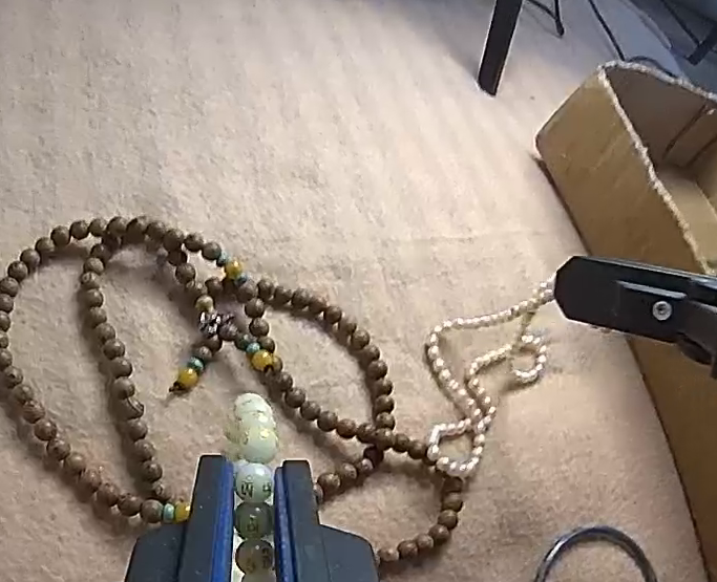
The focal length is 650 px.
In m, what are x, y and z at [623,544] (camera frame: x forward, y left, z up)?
(0.227, -0.108, -0.097)

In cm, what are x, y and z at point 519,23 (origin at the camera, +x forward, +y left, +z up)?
(43.0, -12.1, 19.1)

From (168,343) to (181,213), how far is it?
52mm

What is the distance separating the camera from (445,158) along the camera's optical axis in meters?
0.302

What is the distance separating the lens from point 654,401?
10.84 inches

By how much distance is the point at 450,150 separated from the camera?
1.008 ft

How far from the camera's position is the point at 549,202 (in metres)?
0.319

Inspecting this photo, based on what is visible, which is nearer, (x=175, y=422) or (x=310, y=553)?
(x=310, y=553)

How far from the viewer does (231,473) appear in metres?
0.113

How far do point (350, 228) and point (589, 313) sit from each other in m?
0.105

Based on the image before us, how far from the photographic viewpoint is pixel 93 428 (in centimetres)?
17.0

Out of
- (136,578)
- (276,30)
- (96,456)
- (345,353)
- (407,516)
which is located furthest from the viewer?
(276,30)

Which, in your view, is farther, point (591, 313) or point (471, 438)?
point (471, 438)

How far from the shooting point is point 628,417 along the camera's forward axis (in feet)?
0.865

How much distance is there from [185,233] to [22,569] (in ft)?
0.378

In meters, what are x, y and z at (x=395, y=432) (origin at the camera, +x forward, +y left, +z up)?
(0.211, -0.013, -0.047)

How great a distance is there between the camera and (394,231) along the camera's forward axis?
10.25 inches

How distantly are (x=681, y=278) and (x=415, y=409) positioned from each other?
102 millimetres

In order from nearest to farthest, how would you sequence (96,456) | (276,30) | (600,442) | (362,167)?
(96,456), (600,442), (362,167), (276,30)

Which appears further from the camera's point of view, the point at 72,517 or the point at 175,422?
the point at 175,422

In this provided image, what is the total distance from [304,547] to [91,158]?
0.583 feet

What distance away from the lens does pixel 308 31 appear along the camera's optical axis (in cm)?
31.6

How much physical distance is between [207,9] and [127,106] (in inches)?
3.48
